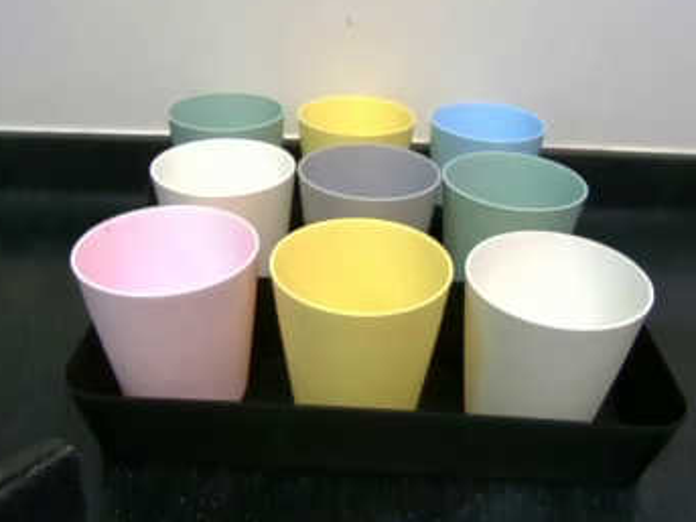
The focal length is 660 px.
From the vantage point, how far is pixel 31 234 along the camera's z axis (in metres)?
0.46

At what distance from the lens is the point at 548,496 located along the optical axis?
278mm

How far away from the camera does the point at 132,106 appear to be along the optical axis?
479 millimetres

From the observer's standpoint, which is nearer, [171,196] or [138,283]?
[138,283]

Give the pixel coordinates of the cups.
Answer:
(370, 185)

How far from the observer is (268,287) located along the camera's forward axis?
335 mm

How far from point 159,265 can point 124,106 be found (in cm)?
21.9

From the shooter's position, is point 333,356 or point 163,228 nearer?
point 333,356

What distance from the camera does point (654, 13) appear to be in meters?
0.45

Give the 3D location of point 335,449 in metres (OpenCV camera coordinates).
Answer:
(-0.005, 0.081, 0.278)

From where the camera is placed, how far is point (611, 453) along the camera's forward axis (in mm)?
272

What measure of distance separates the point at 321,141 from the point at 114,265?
0.17 m

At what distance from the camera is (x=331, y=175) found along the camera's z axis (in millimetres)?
374

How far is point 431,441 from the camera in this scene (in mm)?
272

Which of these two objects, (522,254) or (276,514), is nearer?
(276,514)

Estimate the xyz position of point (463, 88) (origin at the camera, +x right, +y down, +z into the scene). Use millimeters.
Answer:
(83, -123, 476)

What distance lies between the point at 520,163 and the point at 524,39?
0.440ft

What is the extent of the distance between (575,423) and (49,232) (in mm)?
370
